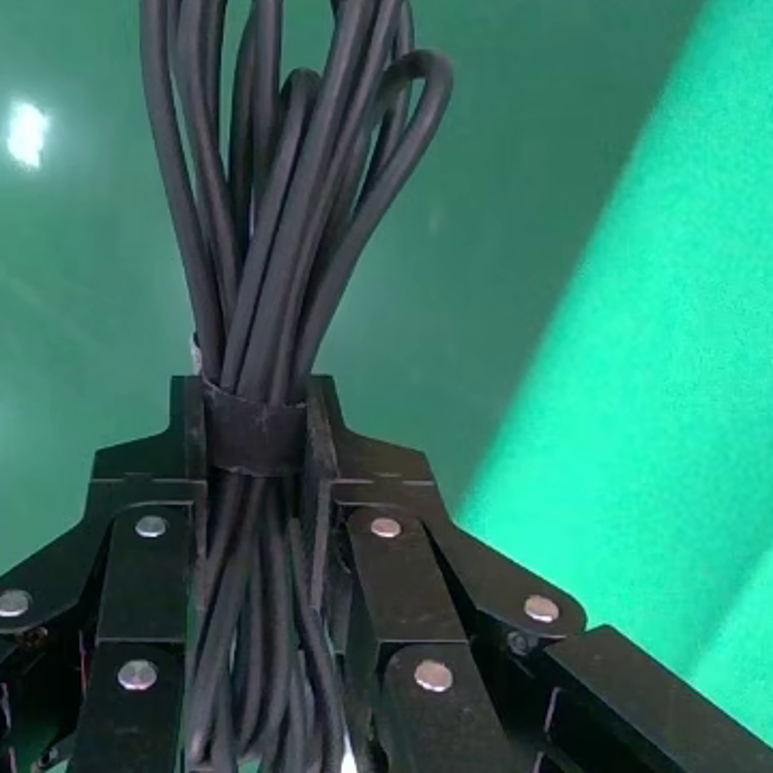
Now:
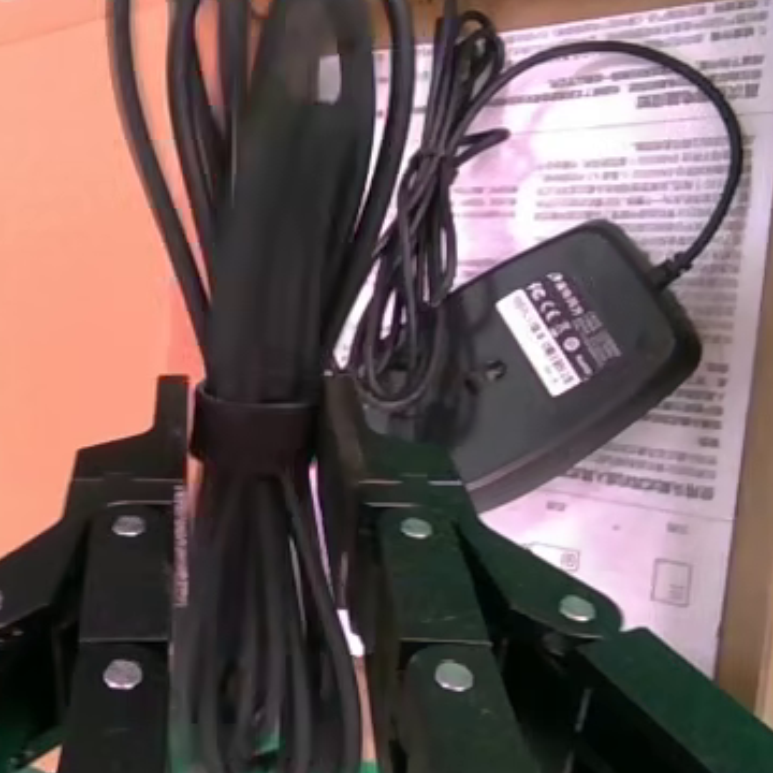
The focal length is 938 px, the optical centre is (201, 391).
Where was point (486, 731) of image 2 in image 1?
on the gripper
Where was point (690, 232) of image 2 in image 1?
out of view
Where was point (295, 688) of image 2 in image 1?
moved
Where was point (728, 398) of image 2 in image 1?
out of view
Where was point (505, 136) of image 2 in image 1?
out of view
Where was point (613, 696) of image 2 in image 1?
on the gripper
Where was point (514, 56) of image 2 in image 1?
out of view
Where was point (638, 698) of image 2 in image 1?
on the gripper
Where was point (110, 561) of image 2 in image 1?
on the gripper
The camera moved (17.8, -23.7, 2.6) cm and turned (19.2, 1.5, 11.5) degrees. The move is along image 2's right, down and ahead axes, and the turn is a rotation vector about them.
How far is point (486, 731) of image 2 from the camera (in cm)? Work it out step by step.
Same point in image 1: it moves with the camera, so can't triangulate
Depth by eye ≈ 8.7 cm
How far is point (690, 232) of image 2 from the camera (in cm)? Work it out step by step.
Same point in image 1: out of view, so can't triangulate
Depth by eye ≈ 24.0 cm
